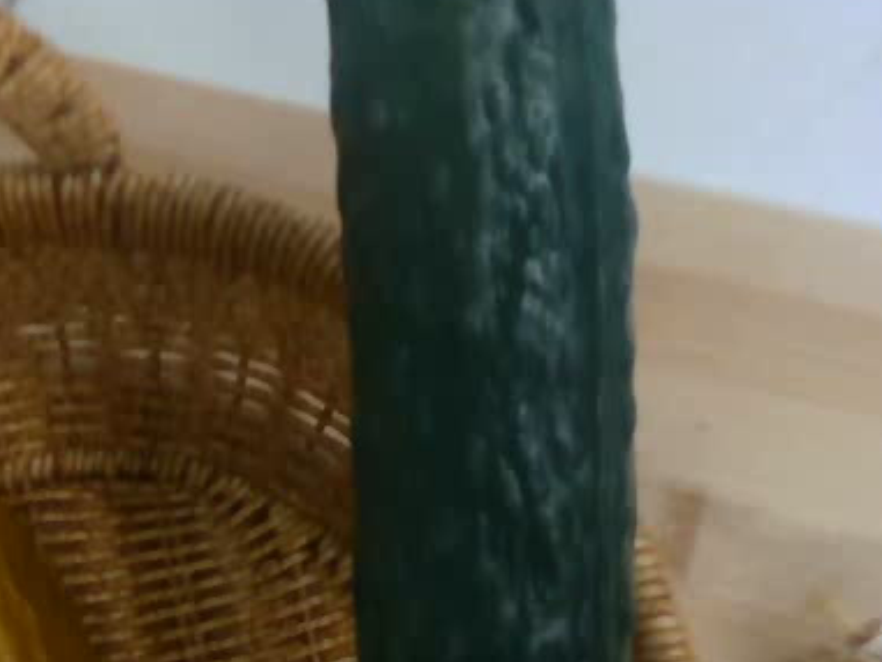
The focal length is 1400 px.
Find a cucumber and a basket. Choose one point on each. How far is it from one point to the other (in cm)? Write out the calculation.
Cucumber: pixel (484, 156), depth ≈ 14.0 cm
Basket: pixel (98, 339), depth ≈ 31.4 cm
Gap in the image plane ≈ 5.8 cm
Depth gap = 31.4 − 14.0 = 17.4 cm
Distance = √(gap in the image plane² + depth gap²) = √(5.8² + 17.4²) = 18.3 cm
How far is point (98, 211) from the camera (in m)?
0.28
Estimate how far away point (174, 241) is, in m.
0.29
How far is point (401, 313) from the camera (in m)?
0.15
